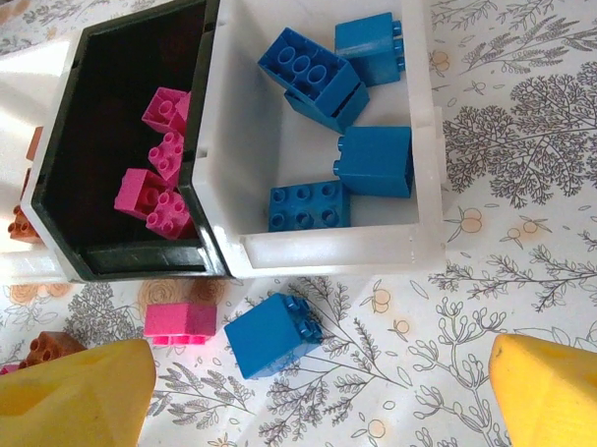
Question: If a gripper meant to grasp the rightmost of the loose blue brick near (x=270, y=333) or the loose pink brick near (x=180, y=322) in the image slipped onto the other one, which did it end up grasping?
Answer: The loose pink brick

Question: If the loose pink brick near (x=180, y=322) drifted to the left in the image, would it gain clearance from the loose blue brick near (x=270, y=333)?
Answer: Yes

